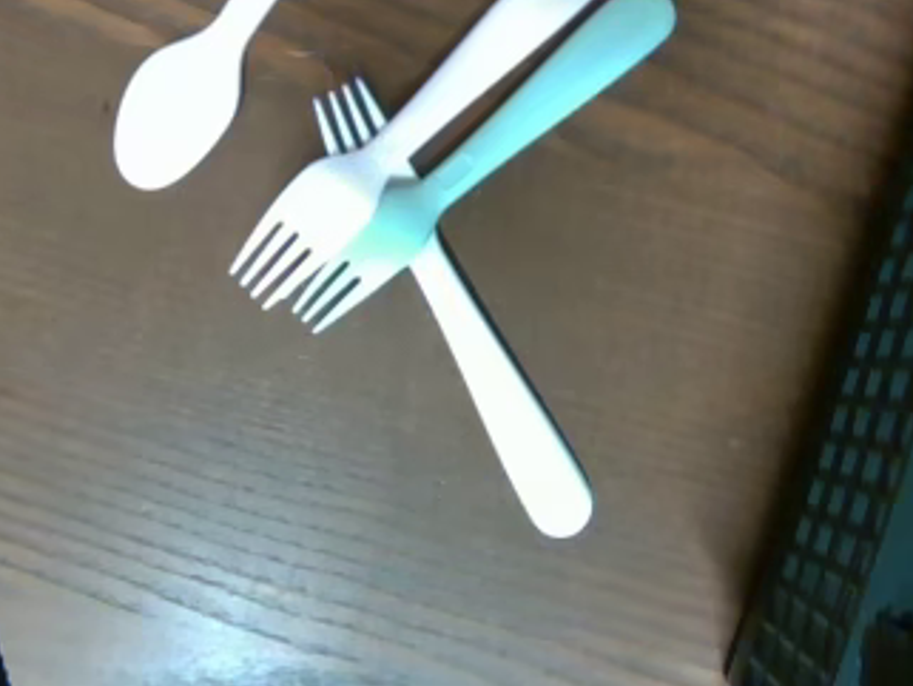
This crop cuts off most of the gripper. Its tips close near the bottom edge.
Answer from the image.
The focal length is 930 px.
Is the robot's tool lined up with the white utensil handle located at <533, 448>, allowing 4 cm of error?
no
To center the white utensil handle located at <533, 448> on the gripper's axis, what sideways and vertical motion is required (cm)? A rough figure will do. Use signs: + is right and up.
4, -10
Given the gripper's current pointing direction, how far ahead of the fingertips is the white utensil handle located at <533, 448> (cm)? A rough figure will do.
19
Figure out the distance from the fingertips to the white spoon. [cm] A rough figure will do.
24
